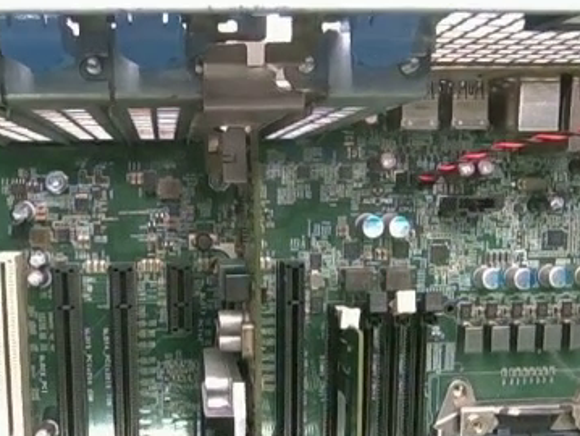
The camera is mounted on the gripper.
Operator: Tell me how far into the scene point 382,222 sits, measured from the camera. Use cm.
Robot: About 24.1 cm
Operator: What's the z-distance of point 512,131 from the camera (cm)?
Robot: About 23.1 cm
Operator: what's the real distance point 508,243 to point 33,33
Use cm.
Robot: About 20.2 cm
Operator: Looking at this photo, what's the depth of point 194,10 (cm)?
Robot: About 8.4 cm
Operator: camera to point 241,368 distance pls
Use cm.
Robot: About 18.9 cm
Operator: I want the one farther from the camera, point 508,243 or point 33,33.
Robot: Point 508,243
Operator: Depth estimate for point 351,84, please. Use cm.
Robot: About 13.0 cm
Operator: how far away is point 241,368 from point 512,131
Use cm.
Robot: About 12.4 cm
